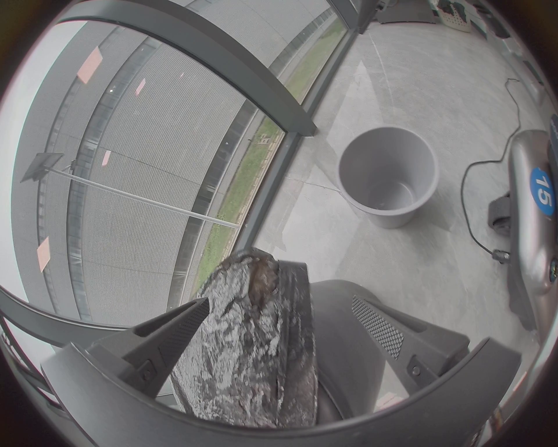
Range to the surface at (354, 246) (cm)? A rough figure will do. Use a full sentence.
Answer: Along the camera's viewing axis, the surface at (354, 246) is 49 centimeters out.
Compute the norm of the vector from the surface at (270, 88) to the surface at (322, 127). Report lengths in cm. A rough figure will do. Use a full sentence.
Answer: The direct distance between the surface at (270, 88) and the surface at (322, 127) works out to 34 centimeters.
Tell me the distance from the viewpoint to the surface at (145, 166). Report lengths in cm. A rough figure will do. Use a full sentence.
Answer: The range from the camera to the surface at (145, 166) is 43 centimeters.
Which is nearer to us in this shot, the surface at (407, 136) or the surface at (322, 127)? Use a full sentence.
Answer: In the comparison between the surface at (407, 136) and the surface at (322, 127), the closer to the camera is the surface at (407, 136).
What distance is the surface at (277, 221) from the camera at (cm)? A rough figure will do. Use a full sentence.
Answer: The surface at (277, 221) has a depth from the camera of 75 centimeters.
